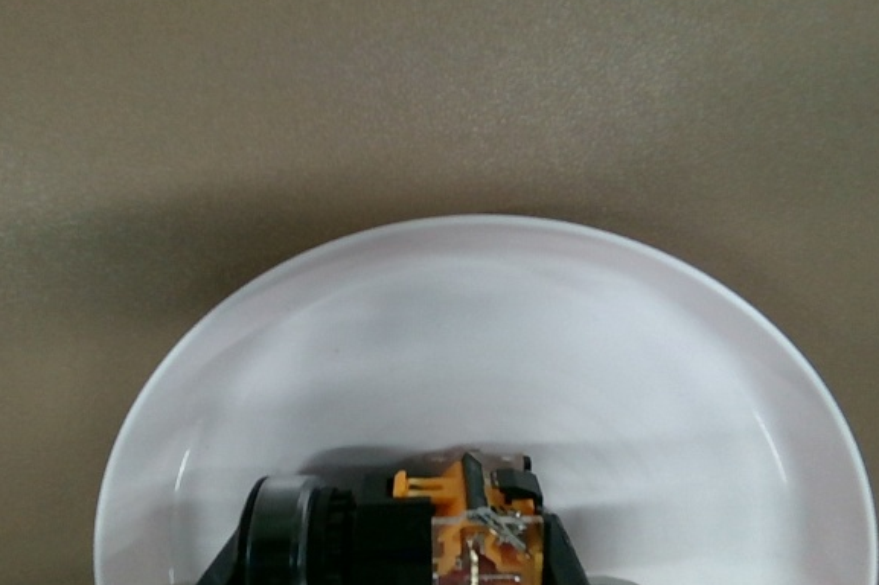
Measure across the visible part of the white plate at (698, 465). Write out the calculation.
True size: about 16.6 cm
Edge pixels: (133, 407), (862, 465)
Size in the image = sqrt((862 - 133)^2 + (465 - 407)^2) = 731 px
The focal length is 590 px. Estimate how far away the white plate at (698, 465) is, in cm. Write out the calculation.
Depth = focal length * true size / size in the image = 590 * 16.6 / 731 = 13.4 cm
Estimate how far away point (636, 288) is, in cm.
13.5
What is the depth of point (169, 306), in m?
0.145
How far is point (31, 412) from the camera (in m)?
0.153
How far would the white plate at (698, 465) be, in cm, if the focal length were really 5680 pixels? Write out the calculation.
Depth = focal length * true size / size in the image = 5680 * 16.6 / 731 = 129.0 cm
